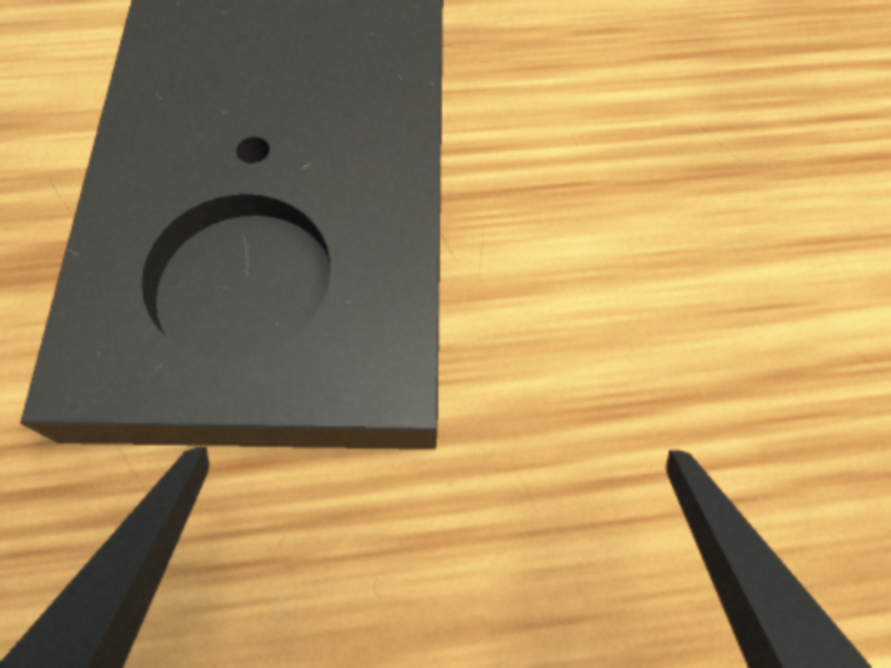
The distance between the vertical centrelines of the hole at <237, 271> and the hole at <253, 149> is 0.03 metres.
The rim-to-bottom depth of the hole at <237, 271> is 0.01 metres.
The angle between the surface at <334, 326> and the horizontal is 0°.
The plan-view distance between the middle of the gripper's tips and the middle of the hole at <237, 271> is 0.07 metres.
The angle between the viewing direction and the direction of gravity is 23°.
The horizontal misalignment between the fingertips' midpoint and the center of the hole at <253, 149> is 0.09 metres.
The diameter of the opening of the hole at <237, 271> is 0.04 metres.
